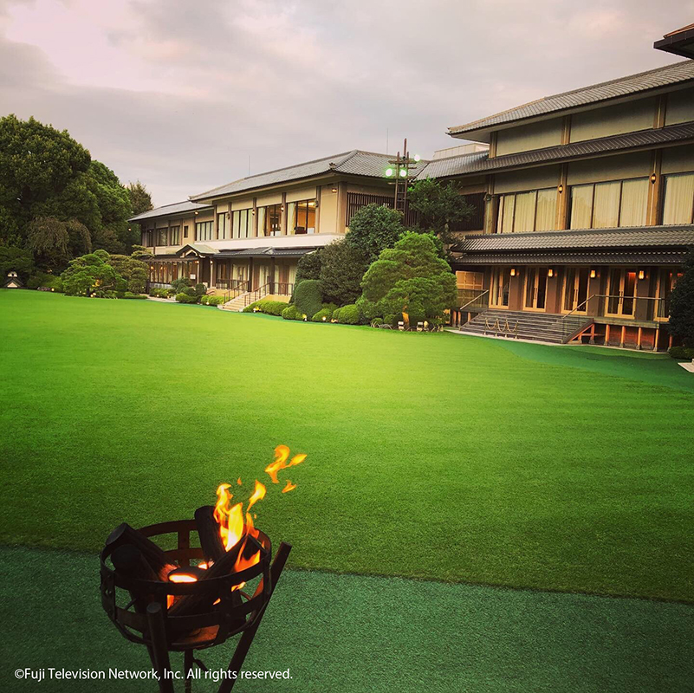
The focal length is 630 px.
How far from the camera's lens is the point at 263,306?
3712 cm

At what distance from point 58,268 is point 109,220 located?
318 inches

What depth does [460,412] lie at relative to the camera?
9.39 meters

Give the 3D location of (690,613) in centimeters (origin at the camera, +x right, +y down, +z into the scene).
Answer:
(211, 164, 386)

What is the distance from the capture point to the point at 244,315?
33.2 m

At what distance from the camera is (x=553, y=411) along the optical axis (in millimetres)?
9727

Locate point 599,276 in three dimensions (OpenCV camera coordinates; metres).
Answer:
(9.90, -2.73, 24.62)

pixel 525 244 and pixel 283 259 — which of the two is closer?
pixel 525 244

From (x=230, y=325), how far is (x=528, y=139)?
50.9 feet

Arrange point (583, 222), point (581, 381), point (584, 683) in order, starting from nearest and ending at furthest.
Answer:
1. point (584, 683)
2. point (581, 381)
3. point (583, 222)

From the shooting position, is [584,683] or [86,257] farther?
[86,257]

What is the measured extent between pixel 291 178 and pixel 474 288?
14882 mm

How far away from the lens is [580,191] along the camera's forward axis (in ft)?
85.0

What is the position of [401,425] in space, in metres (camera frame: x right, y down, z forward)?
(0.73, 1.06, 8.41)

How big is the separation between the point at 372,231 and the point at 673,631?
28.0 m

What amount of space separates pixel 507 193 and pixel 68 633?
28.5 meters

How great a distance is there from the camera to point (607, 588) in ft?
13.5

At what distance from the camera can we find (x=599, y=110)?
25.0 m

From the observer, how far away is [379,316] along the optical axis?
2820 centimetres

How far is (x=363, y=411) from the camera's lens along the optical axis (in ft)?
30.5

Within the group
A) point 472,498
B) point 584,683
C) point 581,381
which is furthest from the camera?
point 581,381

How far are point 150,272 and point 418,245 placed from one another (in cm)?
4091

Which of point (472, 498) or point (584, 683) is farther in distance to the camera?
point (472, 498)
